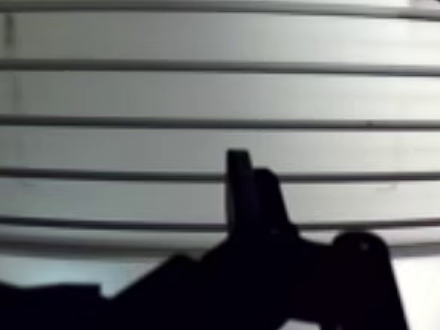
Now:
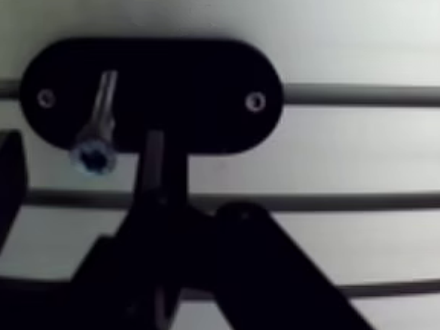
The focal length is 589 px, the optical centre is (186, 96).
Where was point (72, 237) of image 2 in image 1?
[121, 29]
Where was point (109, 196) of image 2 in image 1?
[143, 4]
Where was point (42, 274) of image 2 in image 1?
[101, 55]
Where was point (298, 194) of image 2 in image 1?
[246, 4]
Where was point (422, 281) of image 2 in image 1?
[326, 67]
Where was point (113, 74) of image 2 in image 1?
out of view
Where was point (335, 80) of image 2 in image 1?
out of view
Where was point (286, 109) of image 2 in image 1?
out of view
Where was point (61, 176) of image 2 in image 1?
out of view
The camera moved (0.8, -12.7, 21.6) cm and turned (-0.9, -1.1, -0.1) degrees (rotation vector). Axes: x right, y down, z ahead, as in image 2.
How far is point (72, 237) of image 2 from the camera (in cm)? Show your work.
In image 1: (121, 29)
Lens distortion: too large to triangulate
Depth by eye ≈ 26.0 cm
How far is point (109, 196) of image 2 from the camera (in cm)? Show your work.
In image 1: (143, 4)
Lens distortion: small
With the camera's turn undone = (143, 4) rotated by (0.9, 1.1, 0.1) degrees = (154, -5)
Shift in y = -5 - 196 = -201 px
Pixels from centre = -5 - 96 = -101 px
Depth = (focal length * move down - pixels from centre * move ahead) / shift = (589 * (-12.7) - (-101) * 21.6) / (-201) = (-7480.3 - (-2181.6)) / (-201) = -5298.7 / (-201) = 26.4 cm
